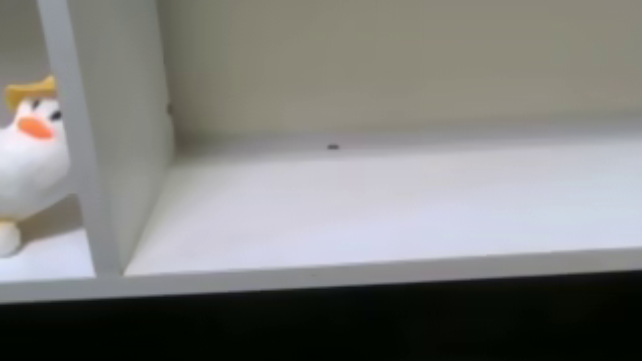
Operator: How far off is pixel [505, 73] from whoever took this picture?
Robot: 48.5 centimetres
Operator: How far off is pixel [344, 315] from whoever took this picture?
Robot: 40.8 centimetres
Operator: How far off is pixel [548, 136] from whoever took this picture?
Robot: 46.2 centimetres
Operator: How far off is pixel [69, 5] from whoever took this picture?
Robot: 27.3 centimetres
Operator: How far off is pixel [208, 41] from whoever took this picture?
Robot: 45.8 centimetres
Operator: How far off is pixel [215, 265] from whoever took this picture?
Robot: 31.8 centimetres
